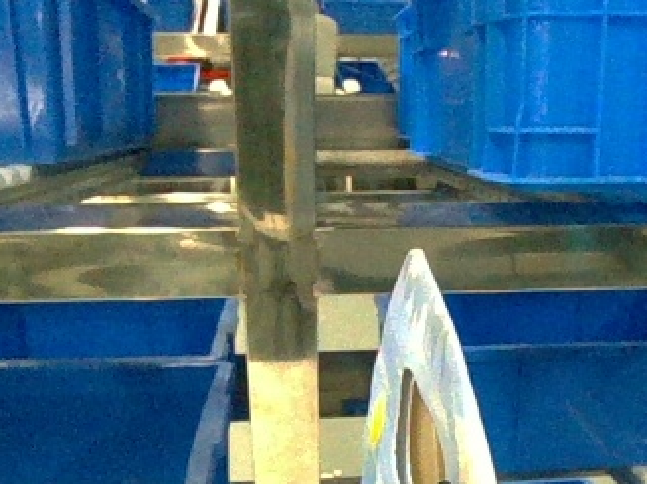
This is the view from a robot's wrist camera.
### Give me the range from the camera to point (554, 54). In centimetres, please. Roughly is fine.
38 cm

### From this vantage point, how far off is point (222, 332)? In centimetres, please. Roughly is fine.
102 cm

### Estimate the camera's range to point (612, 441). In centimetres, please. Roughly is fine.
96 cm

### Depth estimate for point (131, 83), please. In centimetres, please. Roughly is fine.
93 cm

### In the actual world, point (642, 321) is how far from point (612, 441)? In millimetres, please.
319 mm

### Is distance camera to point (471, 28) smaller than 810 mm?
yep

